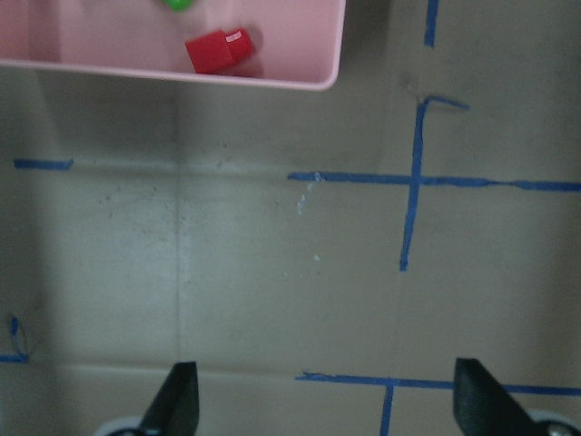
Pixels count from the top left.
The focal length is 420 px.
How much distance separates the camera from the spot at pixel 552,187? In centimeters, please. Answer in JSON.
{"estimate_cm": 43.9}
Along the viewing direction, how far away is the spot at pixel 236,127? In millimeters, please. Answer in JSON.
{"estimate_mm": 440}
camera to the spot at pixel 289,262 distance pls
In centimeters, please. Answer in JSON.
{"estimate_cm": 46.9}
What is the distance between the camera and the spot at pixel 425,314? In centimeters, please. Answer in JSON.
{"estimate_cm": 47.5}
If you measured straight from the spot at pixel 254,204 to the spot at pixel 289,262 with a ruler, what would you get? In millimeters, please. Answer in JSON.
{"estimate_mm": 75}
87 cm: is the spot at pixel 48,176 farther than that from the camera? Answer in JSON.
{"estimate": false}
